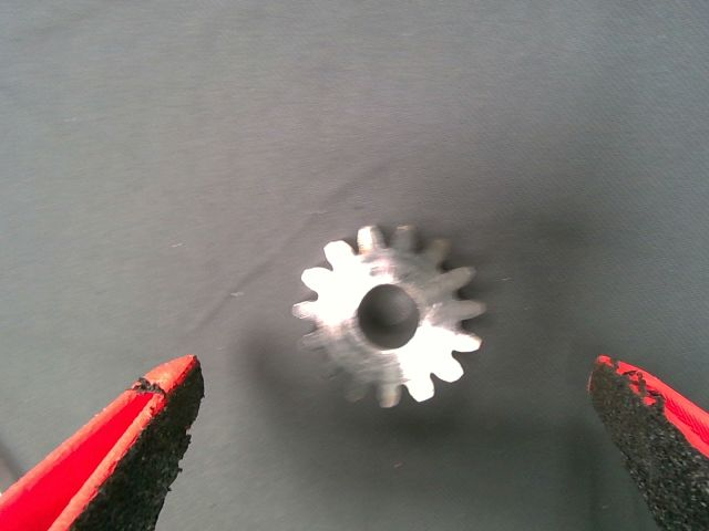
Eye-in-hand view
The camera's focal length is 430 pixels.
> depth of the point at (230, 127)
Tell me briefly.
Estimated at 11 centimetres.
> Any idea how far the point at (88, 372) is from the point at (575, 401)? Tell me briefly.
Looks like 14 centimetres.
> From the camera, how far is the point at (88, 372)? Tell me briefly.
Looks like 13 centimetres.
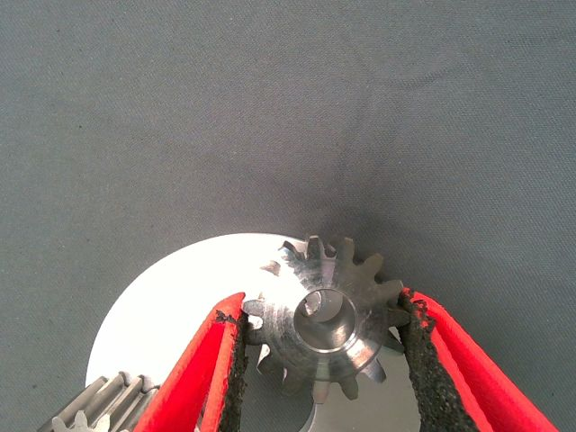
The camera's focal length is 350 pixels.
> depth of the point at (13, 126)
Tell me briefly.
Estimated at 14 centimetres.
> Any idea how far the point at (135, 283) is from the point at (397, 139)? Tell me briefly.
Looks like 12 centimetres.
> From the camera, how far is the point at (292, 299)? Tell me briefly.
Looks like 8 centimetres.
